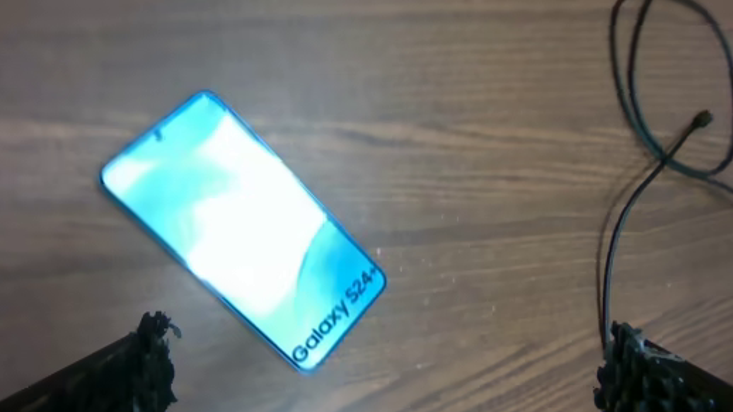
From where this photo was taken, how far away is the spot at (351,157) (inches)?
Roughly 11.6 inches.
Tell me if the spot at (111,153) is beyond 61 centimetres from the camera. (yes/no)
no
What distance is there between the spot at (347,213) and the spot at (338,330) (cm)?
Close to 7.1 centimetres.
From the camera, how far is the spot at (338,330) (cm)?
Roughly 27.5 centimetres from the viewpoint.
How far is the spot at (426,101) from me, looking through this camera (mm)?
319 millimetres or so.
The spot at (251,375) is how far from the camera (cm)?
I'd say 26.4 centimetres.
